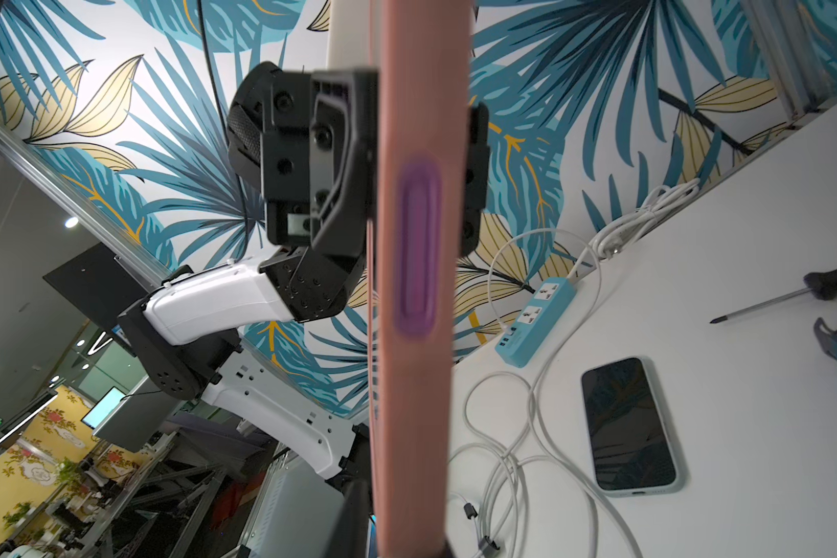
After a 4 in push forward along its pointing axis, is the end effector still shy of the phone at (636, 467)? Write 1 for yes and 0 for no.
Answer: 1
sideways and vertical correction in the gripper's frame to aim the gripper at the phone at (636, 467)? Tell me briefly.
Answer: Go 9.7 in right and 7.9 in down.
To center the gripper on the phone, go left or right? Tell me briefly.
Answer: Pretty sure it's right.
